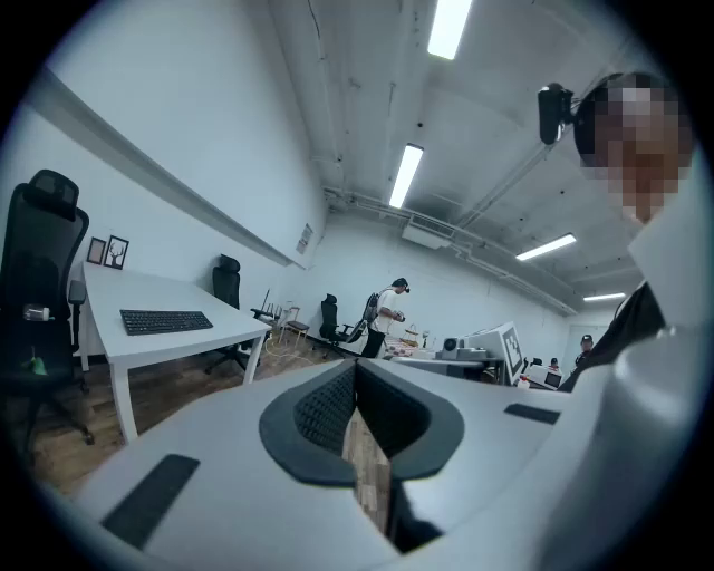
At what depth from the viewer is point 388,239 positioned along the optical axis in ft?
11.768

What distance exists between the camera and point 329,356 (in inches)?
110.34

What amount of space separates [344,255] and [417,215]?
5.504ft

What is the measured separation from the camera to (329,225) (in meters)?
3.670

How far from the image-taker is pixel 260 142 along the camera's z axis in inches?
47.15

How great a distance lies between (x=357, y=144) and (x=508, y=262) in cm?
410.1

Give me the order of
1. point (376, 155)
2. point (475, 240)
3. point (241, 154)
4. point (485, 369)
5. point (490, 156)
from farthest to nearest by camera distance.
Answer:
point (475, 240), point (376, 155), point (490, 156), point (241, 154), point (485, 369)

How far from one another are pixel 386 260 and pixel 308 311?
1.962 m

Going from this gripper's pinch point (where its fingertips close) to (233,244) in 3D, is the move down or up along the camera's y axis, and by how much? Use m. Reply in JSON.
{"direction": "up", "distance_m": 0.471}

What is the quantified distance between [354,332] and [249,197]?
205.0 centimetres

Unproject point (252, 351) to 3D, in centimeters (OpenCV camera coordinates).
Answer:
(-70.3, 47.6, 101.4)

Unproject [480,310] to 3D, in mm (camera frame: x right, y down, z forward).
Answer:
(2892, 631, 3319)

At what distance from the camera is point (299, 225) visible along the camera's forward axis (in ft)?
8.467

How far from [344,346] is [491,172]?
376.9 centimetres

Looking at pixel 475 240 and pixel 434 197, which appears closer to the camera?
pixel 434 197

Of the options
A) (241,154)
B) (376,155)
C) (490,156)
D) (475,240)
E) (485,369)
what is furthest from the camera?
(475,240)

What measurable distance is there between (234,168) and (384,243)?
299.4cm

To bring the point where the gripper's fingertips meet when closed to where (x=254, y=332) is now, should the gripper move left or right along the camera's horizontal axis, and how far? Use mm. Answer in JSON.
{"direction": "left", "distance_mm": 601}

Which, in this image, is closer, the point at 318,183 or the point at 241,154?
the point at 241,154

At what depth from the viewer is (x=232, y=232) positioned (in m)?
1.505

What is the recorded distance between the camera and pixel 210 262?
52.69 inches

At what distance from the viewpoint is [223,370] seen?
49.38 inches

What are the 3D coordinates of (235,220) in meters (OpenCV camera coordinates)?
(-1.123, -0.599, 1.350)

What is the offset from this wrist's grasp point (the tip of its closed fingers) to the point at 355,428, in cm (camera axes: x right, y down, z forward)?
(0.0, 126.0, 112.6)

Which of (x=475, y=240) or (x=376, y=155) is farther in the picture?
(x=475, y=240)

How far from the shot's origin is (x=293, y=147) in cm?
167.4

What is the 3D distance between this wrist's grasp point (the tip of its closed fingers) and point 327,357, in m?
2.953
